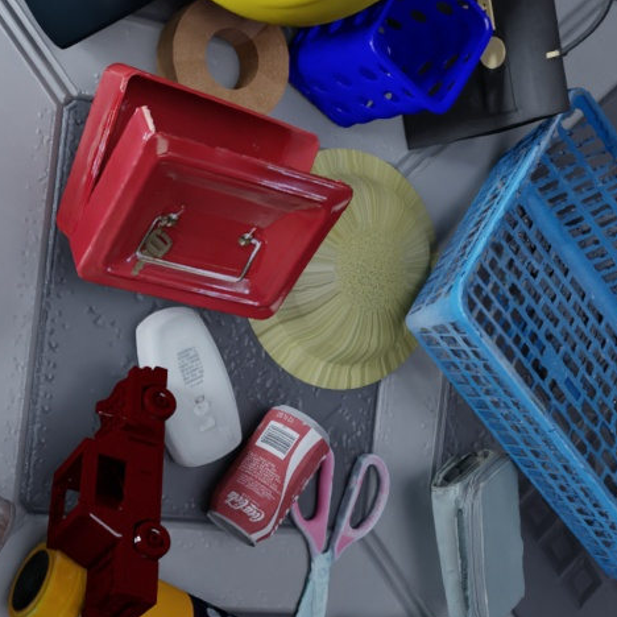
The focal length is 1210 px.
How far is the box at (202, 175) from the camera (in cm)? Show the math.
Edge pixels: (73, 156), (320, 246)
Real size ≈ 17.7 cm
Size in pixels = sqrt((320 - 73)^2 + (246 - 156)^2) = 263 px
Depth = focal length * real size / size in pixels = 1210 * 17.7 / 263 = 81.4 cm
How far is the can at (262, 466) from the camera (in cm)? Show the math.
Edge pixels: (269, 408), (269, 536)
Real size ≈ 9.3 cm
Size in pixels = 536 - 408 = 128 px
Depth = focal length * real size / size in pixels = 1210 * 9.3 / 128 = 87.9 cm
